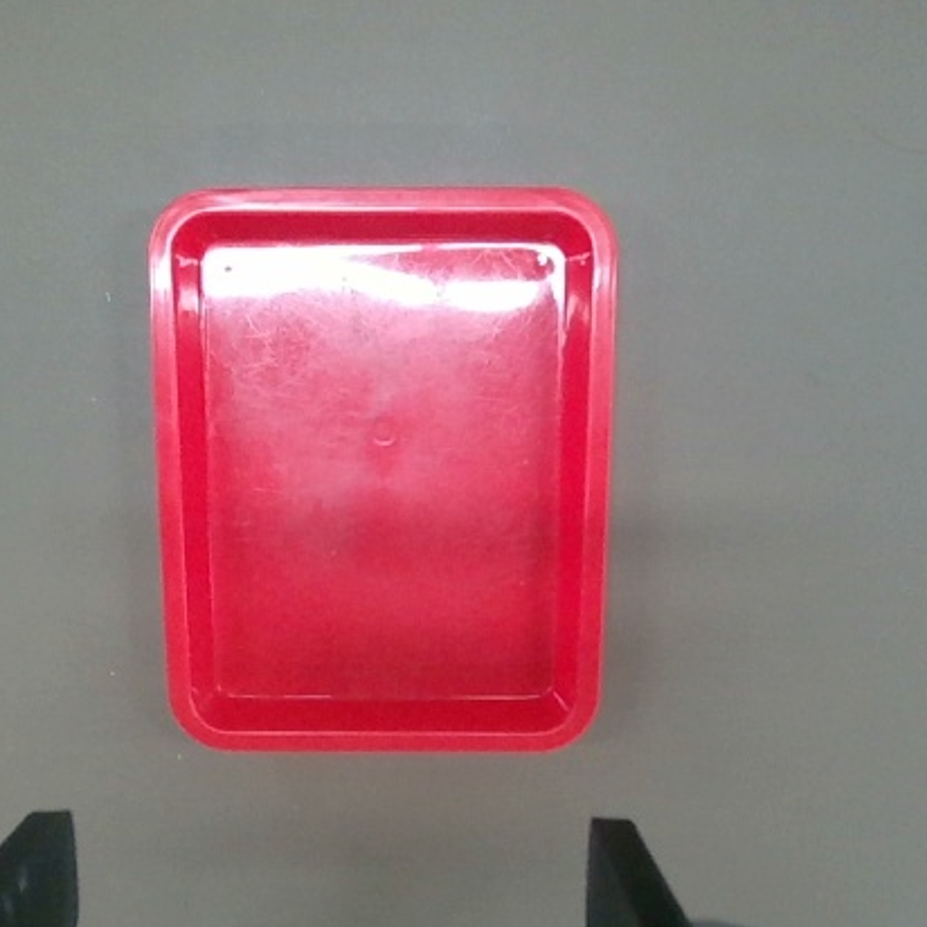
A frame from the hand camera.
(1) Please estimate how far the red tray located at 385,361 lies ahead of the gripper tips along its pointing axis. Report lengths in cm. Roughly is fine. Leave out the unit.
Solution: 38
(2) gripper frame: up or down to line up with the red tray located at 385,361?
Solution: up
